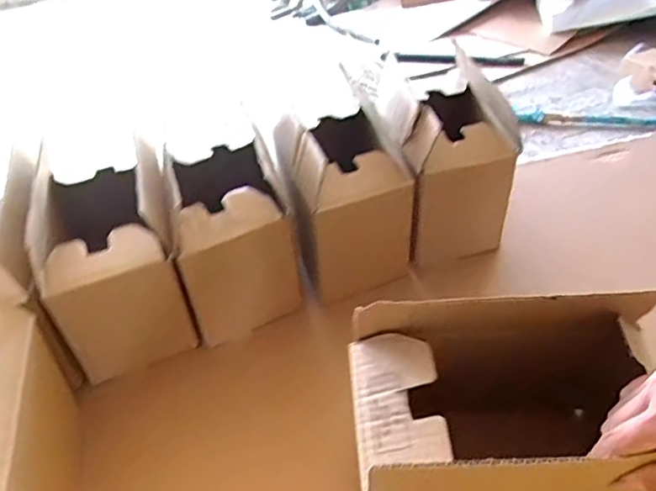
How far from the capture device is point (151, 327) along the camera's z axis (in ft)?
2.150

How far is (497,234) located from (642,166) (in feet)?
1.114

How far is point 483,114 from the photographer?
2.618ft

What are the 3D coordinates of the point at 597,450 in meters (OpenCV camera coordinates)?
(0.164, 0.124, 0.334)

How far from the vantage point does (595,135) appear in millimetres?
2490

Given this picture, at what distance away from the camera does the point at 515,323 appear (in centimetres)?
42.8

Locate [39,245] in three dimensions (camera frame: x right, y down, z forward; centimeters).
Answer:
(-29.6, 0.0, 56.5)

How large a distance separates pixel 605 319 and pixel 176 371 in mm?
486

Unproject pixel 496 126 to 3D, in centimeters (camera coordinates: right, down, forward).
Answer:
(22.8, -16.1, 74.2)

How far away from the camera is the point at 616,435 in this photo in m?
0.324

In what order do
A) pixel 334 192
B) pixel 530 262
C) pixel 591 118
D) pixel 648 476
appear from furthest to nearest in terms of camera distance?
pixel 591 118 > pixel 530 262 > pixel 334 192 > pixel 648 476

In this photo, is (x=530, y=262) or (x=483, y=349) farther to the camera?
(x=530, y=262)

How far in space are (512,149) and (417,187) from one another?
139mm

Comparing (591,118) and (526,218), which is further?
(591,118)

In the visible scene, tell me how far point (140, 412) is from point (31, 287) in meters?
0.214

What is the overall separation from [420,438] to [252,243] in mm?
337

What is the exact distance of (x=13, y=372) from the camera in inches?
18.50

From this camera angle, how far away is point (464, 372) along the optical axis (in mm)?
513

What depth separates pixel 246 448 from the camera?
715 millimetres

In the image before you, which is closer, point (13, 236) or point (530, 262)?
point (13, 236)

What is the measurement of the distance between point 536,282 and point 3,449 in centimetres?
90.8

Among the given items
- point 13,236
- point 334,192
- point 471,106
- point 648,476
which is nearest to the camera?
point 648,476

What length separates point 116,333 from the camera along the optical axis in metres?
0.643
